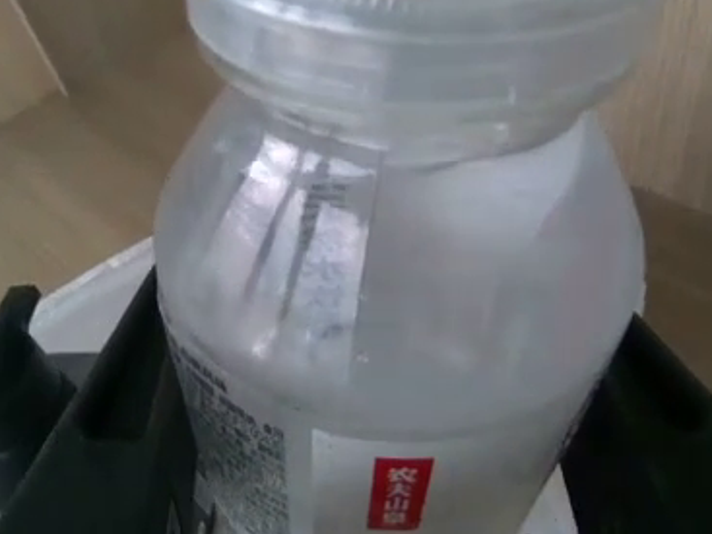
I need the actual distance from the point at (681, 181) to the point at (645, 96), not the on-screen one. 0.050 m.
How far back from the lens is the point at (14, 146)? 0.513 m.
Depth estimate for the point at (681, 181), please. 0.343 m.
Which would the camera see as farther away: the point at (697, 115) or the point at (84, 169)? The point at (84, 169).
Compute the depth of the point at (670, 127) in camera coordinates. 0.330 m.
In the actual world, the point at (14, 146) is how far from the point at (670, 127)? 0.484 m.
